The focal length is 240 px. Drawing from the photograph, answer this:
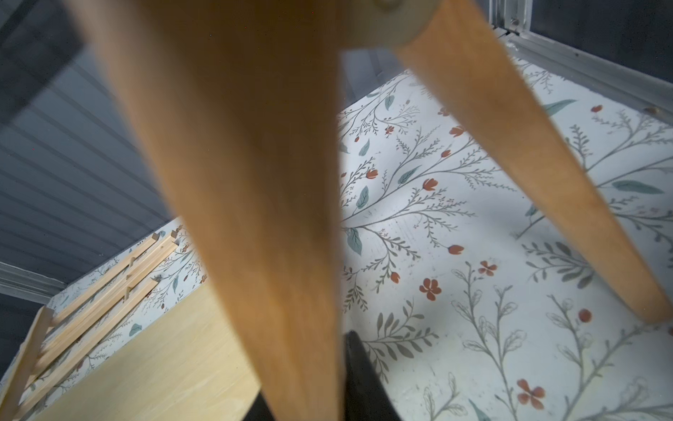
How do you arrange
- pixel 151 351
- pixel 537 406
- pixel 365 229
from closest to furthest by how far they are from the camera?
pixel 537 406
pixel 365 229
pixel 151 351

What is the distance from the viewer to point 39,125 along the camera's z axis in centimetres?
36.5

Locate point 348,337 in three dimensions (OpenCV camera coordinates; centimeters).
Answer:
(0.4, 4.1, 8.5)

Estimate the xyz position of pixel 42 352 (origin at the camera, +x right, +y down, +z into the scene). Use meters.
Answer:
(-0.531, 0.240, 0.406)

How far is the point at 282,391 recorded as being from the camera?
61 mm

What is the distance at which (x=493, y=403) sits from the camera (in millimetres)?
157

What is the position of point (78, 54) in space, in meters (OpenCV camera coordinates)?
(-0.365, -0.205, 0.315)

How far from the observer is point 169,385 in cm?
26.3

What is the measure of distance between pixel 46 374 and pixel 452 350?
25.67 inches

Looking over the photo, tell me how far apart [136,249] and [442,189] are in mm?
577

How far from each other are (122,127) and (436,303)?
53.0cm

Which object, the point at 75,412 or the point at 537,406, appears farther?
the point at 75,412

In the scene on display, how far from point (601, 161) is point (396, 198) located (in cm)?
16.4

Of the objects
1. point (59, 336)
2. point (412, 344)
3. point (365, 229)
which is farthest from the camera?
point (59, 336)

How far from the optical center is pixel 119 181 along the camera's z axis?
46.0 cm

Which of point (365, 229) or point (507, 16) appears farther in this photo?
point (507, 16)

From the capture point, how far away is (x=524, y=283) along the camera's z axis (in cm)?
18.3

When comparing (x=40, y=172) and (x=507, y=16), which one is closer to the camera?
(x=507, y=16)

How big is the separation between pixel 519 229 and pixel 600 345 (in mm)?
80

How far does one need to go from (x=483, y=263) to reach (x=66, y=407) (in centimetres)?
55.2

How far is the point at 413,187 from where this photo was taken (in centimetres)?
27.1

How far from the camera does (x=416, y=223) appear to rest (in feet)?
0.806

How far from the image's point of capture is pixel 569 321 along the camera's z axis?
163mm
